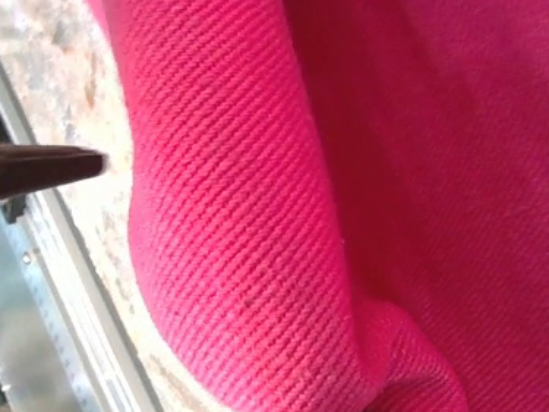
Operator: is the pants @ [264, 273] behind the spot at [492, 269] depth-wise
(yes/no)
Robot: no
Operator: Let me know whether the spot at [284, 141] is farther from the camera than 0.048 meters. (yes/no)
Robot: yes
Operator: If I'm looking through this camera, how far away is the spot at [177, 9]? Round it.
Robot: around 0.08 meters
Operator: How far is the pants @ [264, 273] from the spot at [381, 264]? Round it.
Robot: around 0.05 meters
Operator: Who's farther from the camera here, the spot at [516, 179] or the spot at [273, 44]?
Robot: the spot at [516, 179]
Operator: camera distance: the spot at [183, 299] less than the spot at [381, 264]? (yes/no)
Robot: yes
